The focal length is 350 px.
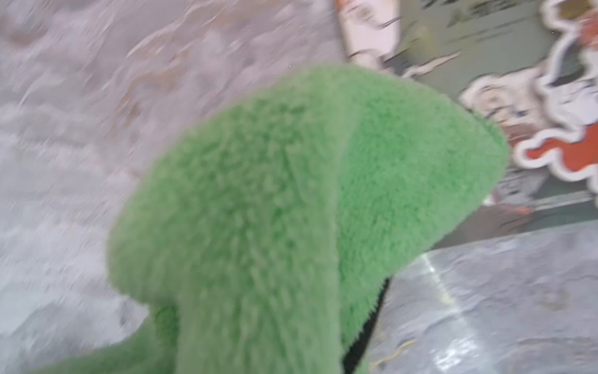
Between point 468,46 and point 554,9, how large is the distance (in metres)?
0.050

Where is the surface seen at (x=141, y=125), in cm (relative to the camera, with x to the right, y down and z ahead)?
(-11.3, -4.1, 23.3)

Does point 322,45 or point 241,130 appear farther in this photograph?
point 322,45

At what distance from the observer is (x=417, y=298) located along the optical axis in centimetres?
23.5

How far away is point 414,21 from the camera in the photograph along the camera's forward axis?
226 millimetres

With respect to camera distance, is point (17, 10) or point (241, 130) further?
point (17, 10)

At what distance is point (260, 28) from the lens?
23.4 cm

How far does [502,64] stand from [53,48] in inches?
12.00

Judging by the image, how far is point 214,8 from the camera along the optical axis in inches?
9.19

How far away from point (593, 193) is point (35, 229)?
362 millimetres

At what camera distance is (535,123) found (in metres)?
0.227

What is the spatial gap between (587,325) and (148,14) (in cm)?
33.2

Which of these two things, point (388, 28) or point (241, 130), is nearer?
point (241, 130)

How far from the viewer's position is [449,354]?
235 mm

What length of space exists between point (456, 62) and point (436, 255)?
0.362ft

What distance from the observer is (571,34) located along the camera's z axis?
21.7 centimetres

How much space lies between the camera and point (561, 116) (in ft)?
0.749

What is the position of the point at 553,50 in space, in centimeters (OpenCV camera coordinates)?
(14.6, -7.6, 22.1)

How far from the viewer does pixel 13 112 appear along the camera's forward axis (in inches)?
9.11

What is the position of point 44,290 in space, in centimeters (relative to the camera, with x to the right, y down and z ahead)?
(-18.1, 6.9, 23.2)

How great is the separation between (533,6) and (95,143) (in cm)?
29.3
